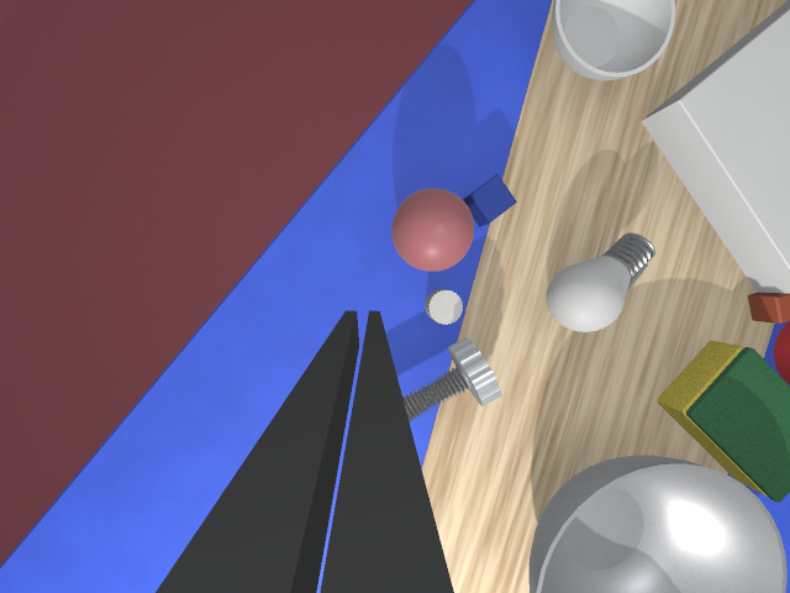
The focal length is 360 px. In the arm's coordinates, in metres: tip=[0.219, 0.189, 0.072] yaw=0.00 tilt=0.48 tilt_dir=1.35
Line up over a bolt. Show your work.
Bolt: at (457, 381)
Spot straight below the gripper: (364, 298)
Gap right in the picture: about 0.066 m
Gap up in the picture: about -0.057 m
Picture right, in the arm's axes = (cos(yaw), sin(yaw)) = (cos(0.00), sin(0.00)) = (1.000, 0.000)
Picture up, in the arm's axes = (-sin(yaw), cos(yaw)) = (0.000, 1.000)
Move = gap right * picture right + gap up * picture up = 0.066 * (1.000, 0.000) + (-0.057) * (0.000, 1.000) = (0.066, -0.057) m
Target = tip + move = (0.219, 0.189) + (0.066, -0.057) = (0.285, 0.132) m
Distance to move = sqrt(0.066^2 + (-0.057)^2) = 0.087 m
Lined up already (within 0.02 m)? 0.087 >= 0.02, so no
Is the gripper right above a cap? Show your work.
Cap: at (443, 307)
Spot straight below the gripper: (364, 298)
Gap right in the picture: about 0.059 m
Gap up in the picture: about -0.005 m
Picture right, in the arm's axes = (cos(yaw), sin(yaw)) = (cos(0.00), sin(0.00)) = (1.000, 0.000)
Picture up, in the arm's axes = (-sin(yaw), cos(yaw)) = (0.000, 1.000)
Move = gap right * picture right + gap up * picture up = 0.059 * (1.000, 0.000) + (-0.005) * (0.000, 1.000) = (0.059, -0.005) m
Target = tip + move = (0.219, 0.189) + (0.059, -0.005) = (0.278, 0.184) m
Distance to move = sqrt(0.059^2 + (-0.005)^2) = 0.059 m
Lined up (within 0.02 m)? 0.059 >= 0.02, so no
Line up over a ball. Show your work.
Ball: at (432, 230)
Spot straight below the gripper: (364, 298)
Gap right in the picture: about 0.042 m
Gap up in the picture: about 0.046 m
Picture right, in the arm's axes = (cos(yaw), sin(yaw)) = (cos(0.00), sin(0.00)) = (1.000, 0.000)
Picture up, in the arm's axes = (-sin(yaw), cos(yaw)) = (0.000, 1.000)
Move = gap right * picture right + gap up * picture up = 0.042 * (1.000, 0.000) + 0.046 * (0.000, 1.000) = (0.042, 0.046) m
Target = tip + move = (0.219, 0.189) + (0.042, 0.046) = (0.261, 0.235) m
Distance to move = sqrt(0.042^2 + 0.046^2) = 0.062 m
Lined up already (within 0.02 m)? 0.062 >= 0.02, so no
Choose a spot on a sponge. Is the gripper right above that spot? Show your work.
Sponge: at (736, 414)
Spot straight below the gripper: (364, 298)
Gap right in the picture: about 0.280 m
Gap up in the picture: about -0.085 m
Picture right, in the arm's axes = (cos(yaw), sin(yaw)) = (cos(0.00), sin(0.00)) = (1.000, 0.000)
Picture up, in the arm's axes = (-sin(yaw), cos(yaw)) = (0.000, 1.000)
Move = gap right * picture right + gap up * picture up = 0.280 * (1.000, 0.000) + (-0.085) * (0.000, 1.000) = (0.280, -0.085) m
Target = tip + move = (0.219, 0.189) + (0.280, -0.085) = (0.499, 0.104) m
Distance to move = sqrt(0.280^2 + (-0.085)^2) = 0.293 m
Lined up (within 0.02 m)? 0.293 >= 0.02, so no
